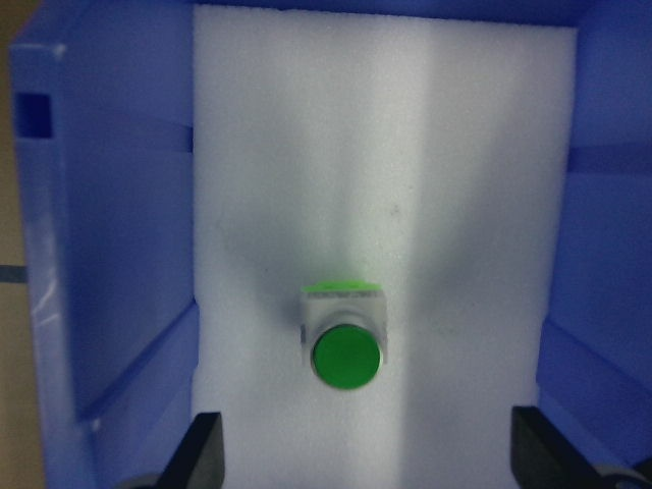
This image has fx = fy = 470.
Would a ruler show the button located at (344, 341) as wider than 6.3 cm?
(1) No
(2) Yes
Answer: 1
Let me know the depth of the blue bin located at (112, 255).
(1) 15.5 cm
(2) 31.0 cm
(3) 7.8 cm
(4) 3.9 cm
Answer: 1
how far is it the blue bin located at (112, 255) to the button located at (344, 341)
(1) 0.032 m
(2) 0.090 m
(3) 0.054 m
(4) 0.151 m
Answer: 2
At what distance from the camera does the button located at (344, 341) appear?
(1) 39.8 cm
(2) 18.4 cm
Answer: 2
